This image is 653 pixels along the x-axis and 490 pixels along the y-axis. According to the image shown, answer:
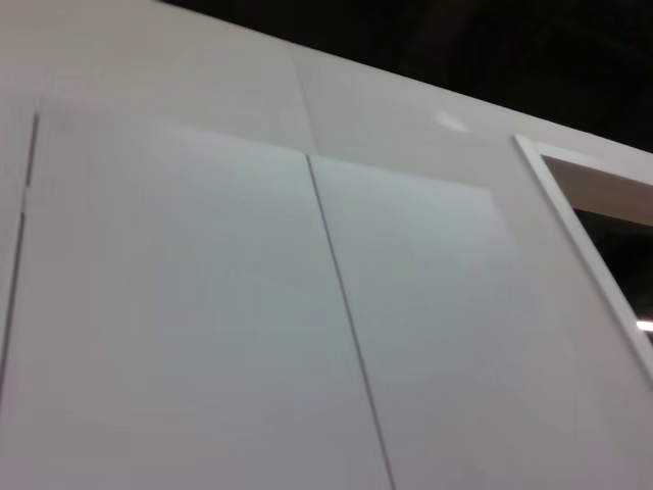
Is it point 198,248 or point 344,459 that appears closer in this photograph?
point 344,459

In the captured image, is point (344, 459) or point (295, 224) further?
point (295, 224)

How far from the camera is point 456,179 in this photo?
49.97 inches

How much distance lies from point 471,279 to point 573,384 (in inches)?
8.83

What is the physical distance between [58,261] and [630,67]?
3.945 metres

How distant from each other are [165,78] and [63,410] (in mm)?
612

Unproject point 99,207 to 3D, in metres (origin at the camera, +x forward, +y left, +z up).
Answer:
(0.766, 0.288, 0.048)

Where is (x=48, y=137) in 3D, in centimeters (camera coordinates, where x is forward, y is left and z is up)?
(80.6, 36.8, 14.1)

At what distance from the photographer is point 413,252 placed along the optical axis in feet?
3.302

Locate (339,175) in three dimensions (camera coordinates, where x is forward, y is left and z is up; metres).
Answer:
(1.053, -0.010, 0.122)

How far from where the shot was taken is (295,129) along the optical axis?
1.101 meters

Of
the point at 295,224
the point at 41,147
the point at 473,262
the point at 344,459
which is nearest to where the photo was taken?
the point at 344,459

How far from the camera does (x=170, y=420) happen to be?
0.630 metres

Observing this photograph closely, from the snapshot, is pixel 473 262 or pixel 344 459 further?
pixel 473 262

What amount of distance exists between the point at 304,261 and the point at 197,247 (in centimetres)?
15.5

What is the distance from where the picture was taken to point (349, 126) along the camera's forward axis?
1.203 meters

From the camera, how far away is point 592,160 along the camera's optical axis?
1731 mm

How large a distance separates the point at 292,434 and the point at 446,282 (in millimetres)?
413

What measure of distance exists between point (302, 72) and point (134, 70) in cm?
37.5

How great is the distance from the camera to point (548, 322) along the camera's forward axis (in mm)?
1056

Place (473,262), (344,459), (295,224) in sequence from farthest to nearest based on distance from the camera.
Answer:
(473,262)
(295,224)
(344,459)

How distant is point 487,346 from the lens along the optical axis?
0.938 metres

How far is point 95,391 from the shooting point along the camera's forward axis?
2.012 ft
